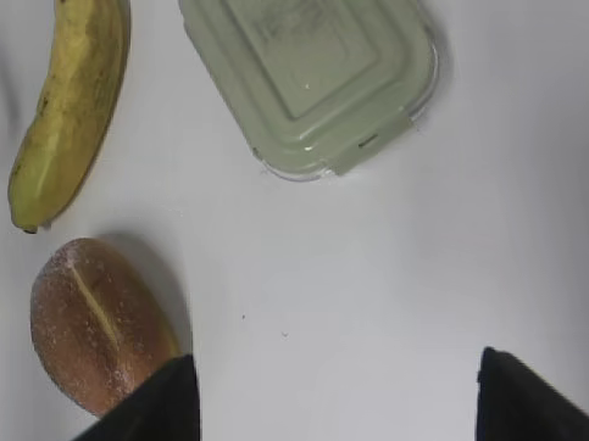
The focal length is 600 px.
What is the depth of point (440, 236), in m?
0.33
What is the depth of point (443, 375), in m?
0.32
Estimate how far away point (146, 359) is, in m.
0.34
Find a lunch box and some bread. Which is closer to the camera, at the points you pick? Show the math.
Lunch box: pixel (310, 78), depth: about 29.7 cm
Bread: pixel (95, 323), depth: about 32.9 cm
Compare the depths: 29.7 < 32.9
Closer to the camera: lunch box
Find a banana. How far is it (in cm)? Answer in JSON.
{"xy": [68, 110], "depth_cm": 37.1}
